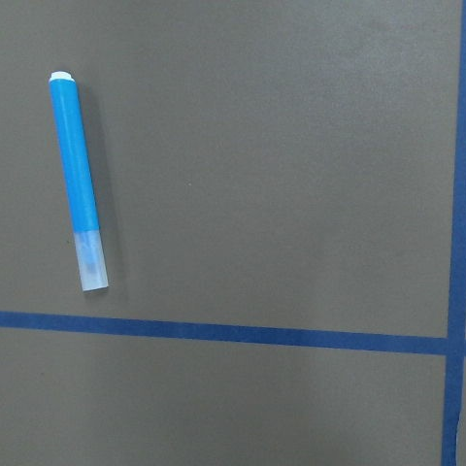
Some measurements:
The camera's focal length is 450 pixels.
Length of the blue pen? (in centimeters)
13.3
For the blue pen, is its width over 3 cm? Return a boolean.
false
